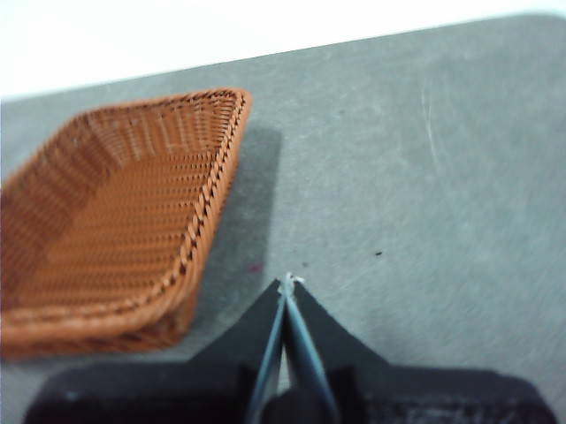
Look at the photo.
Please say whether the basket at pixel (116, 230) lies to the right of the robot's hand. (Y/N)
N
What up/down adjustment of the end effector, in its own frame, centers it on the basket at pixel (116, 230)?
2.5 inches down
